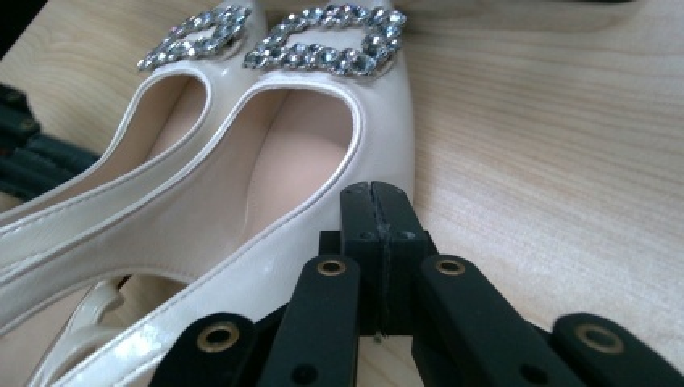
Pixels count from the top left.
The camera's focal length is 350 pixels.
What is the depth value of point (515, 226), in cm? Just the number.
11.5

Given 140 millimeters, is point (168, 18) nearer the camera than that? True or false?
False.

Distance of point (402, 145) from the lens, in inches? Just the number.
4.8

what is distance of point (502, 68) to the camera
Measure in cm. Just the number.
13.8

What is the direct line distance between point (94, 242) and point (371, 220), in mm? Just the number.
76

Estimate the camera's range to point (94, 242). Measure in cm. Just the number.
9.5

